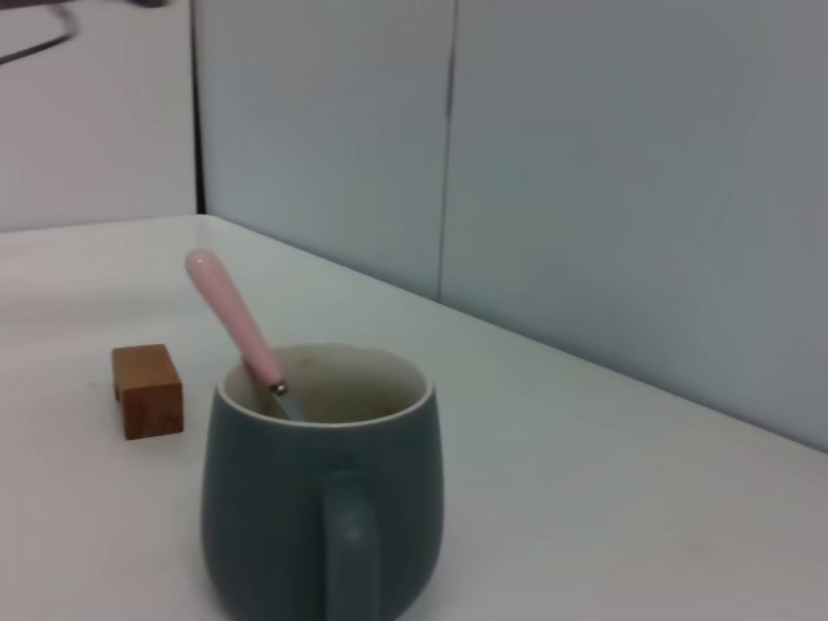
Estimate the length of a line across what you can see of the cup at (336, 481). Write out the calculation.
Real span ≈ 8.5 cm
Edge pixels: (203, 481), (443, 481)
Span in pixels = 443 - 203 = 240 px
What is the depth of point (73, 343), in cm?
53.4
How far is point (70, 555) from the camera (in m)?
0.32
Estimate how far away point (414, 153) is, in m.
0.66
